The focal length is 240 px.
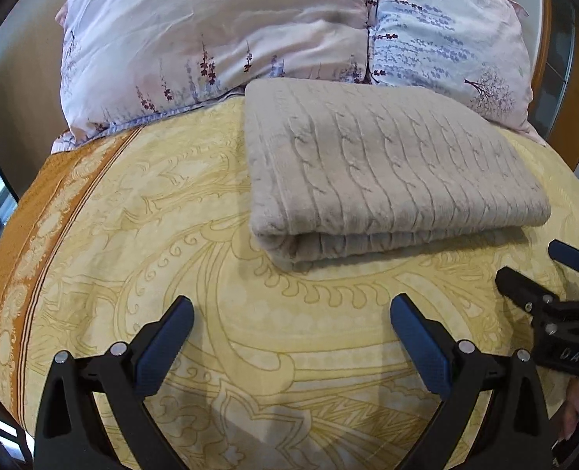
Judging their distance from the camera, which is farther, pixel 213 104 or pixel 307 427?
pixel 213 104

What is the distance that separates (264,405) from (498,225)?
17.9 centimetres

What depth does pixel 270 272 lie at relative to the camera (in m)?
0.129

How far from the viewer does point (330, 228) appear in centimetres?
10.8

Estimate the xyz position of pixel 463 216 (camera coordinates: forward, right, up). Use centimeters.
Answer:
(11.0, 9.9, 1.0)

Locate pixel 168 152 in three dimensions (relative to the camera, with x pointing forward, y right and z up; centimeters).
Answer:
(21.6, -12.7, 8.5)

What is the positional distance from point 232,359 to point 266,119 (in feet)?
0.457

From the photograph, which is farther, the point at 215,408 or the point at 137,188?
the point at 137,188

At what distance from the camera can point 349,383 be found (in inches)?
3.55

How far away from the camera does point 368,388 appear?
0.288 ft

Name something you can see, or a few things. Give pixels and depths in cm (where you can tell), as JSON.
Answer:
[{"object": "yellow patterned bedspread", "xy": [177, 231], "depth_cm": 14.8}, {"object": "orange border strip", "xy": [25, 219]}, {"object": "beige cable-knit garment", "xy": [388, 172]}]

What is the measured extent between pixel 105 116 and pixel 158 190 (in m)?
0.236

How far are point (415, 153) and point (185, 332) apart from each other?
16.6cm

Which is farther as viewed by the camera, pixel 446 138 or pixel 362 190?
pixel 446 138

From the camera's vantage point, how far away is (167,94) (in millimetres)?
255

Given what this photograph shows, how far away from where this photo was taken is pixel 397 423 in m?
0.075

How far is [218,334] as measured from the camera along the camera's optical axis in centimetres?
10.7

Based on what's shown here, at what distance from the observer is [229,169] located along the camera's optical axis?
0.186 meters
